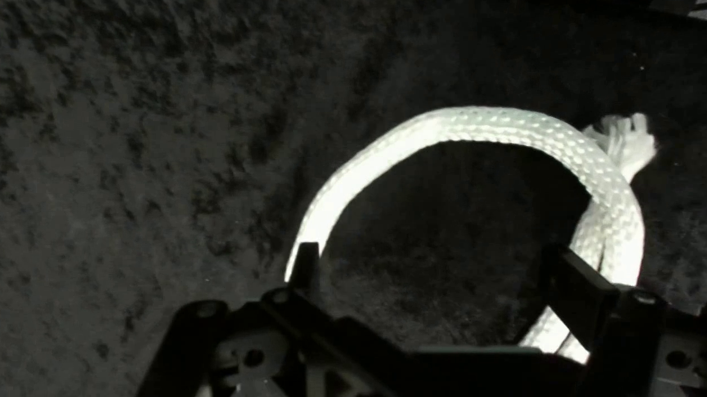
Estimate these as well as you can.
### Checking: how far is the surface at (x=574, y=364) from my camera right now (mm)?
Around 92 millimeters

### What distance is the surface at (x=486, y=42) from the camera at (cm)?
Around 17.0 centimeters

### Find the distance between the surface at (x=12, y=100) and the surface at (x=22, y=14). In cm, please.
Around 3.9 centimeters

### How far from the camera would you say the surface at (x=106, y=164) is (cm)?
Around 19.7 centimeters

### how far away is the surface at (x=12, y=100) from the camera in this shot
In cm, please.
Around 19.2 centimeters

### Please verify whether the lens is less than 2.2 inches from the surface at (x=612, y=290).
Nope

